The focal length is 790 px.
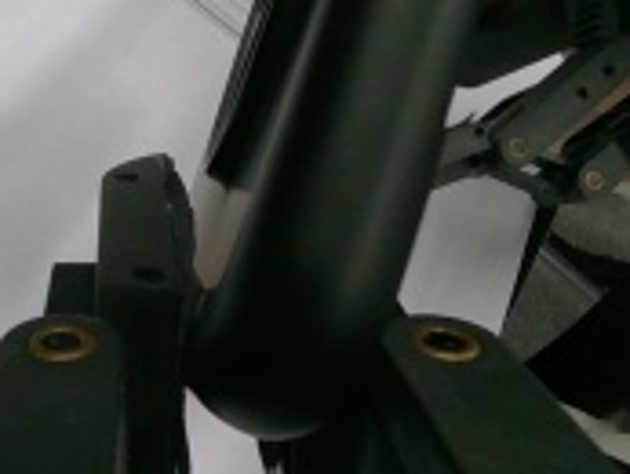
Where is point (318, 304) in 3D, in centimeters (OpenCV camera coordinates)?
(0.0, 0.7, 7.8)

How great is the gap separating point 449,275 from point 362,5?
305mm

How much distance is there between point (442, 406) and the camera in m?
0.072

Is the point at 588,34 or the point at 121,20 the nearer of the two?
the point at 588,34

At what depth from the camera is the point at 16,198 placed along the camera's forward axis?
264 mm

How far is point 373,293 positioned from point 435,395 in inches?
0.47

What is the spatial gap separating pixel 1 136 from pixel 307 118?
0.224 m

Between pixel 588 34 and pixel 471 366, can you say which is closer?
pixel 471 366

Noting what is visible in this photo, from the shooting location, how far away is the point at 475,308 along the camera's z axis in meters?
0.376

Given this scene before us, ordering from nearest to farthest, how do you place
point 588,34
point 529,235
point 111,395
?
1. point 111,395
2. point 588,34
3. point 529,235

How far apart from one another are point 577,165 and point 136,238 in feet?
0.500

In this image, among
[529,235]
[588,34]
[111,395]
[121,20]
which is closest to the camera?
[111,395]

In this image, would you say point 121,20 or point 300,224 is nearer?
point 300,224

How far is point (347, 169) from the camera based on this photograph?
0.078m

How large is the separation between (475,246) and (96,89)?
194 millimetres

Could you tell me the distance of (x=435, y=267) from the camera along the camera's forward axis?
0.373 meters

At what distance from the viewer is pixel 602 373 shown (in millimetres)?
551

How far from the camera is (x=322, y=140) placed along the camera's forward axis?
0.078 metres

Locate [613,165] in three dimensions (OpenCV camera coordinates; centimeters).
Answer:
(7.4, -1.8, 22.0)

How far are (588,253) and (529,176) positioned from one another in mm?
1460

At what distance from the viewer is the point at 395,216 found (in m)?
0.080

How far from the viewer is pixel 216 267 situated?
8.5cm

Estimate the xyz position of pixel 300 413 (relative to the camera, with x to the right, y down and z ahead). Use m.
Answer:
(-0.002, 0.018, 0.081)
